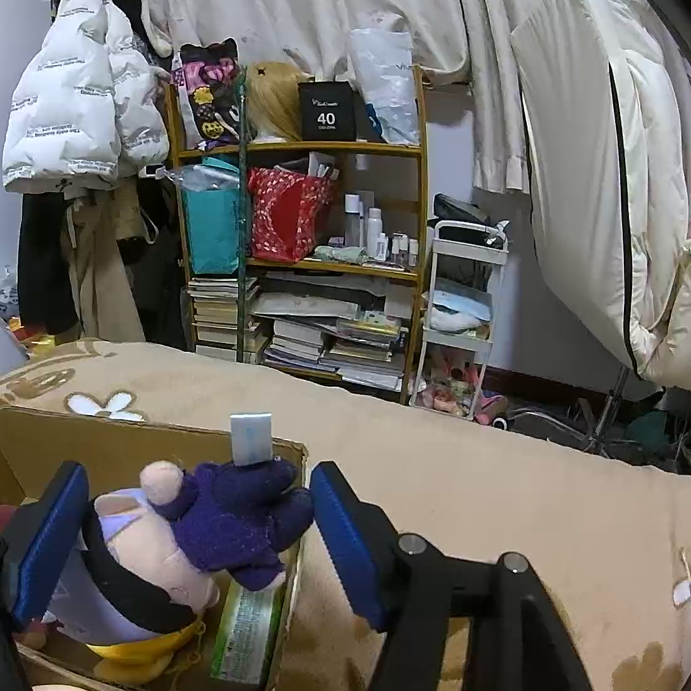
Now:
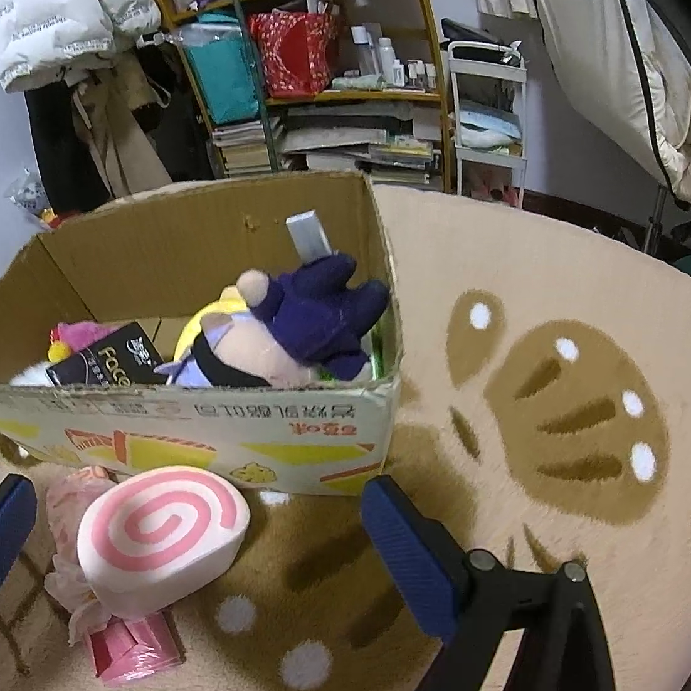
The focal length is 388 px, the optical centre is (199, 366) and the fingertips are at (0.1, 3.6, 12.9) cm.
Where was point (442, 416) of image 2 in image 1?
[335, 666]
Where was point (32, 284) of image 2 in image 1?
out of view
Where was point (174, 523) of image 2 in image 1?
out of view
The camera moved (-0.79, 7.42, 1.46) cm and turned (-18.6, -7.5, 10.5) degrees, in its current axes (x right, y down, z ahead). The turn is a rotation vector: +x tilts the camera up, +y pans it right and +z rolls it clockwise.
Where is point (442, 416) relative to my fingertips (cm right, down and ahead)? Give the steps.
Match in image 1: (335, 666)
Lens distortion: too large to triangulate
Depth by eye ≈ 19.6 cm
Right of the camera ≈ 14.4 cm
Down from the camera ≈ 2.9 cm
From the fingertips = (right, down, depth) - fingertips = (14.4, 2.9, 19.6) - (0.1, 3.6, 12.9) = (14.3, -0.7, 6.7) cm
Between the fingers? no
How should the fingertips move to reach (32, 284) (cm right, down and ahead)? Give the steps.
Match in image 1: out of view, so can't triangulate
Depth by eye ≈ 27.2 cm
Right of the camera ≈ -12.7 cm
Down from the camera ≈ -6.3 cm
From the fingertips = (right, down, depth) - fingertips = (-12.7, -6.3, 27.2) - (0.1, 3.6, 12.9) = (-12.8, -9.9, 14.3) cm
Between the fingers? no
